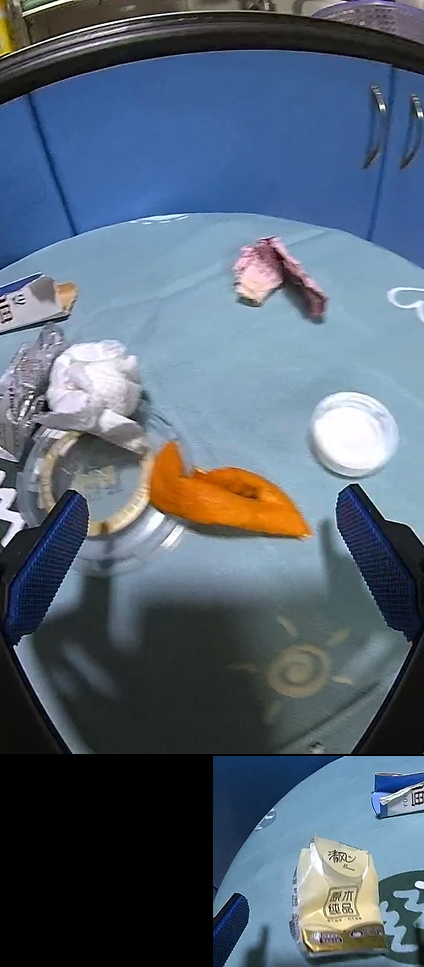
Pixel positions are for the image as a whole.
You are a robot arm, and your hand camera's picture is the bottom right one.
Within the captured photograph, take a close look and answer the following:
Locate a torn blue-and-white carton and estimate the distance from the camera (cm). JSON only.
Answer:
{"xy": [417, 798], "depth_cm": 17.7}

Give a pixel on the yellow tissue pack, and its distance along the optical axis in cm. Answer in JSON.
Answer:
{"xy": [339, 900], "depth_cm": 13.8}

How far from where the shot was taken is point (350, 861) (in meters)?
0.14

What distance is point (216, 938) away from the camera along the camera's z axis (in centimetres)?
8.4

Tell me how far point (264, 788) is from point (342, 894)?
0.20 meters

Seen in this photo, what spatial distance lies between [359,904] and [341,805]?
4.13 inches

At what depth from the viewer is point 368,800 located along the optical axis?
0.21m

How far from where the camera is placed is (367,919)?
0.14 metres

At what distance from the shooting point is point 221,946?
8.8cm

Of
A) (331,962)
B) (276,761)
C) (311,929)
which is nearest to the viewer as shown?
(311,929)

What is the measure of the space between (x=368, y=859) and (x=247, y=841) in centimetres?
11.9

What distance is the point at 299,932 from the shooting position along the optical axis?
12.0 cm

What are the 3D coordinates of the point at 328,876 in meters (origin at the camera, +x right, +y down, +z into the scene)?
(0.006, 0.009, 0.131)

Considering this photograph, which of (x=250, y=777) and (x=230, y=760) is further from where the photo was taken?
(x=250, y=777)

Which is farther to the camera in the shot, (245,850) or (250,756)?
(250,756)

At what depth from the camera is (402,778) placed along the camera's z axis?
18.0cm

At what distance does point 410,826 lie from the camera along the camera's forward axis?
0.601 feet

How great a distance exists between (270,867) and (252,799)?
13.8 centimetres

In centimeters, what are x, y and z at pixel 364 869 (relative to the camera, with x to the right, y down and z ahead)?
(2.9, 0.5, 14.5)
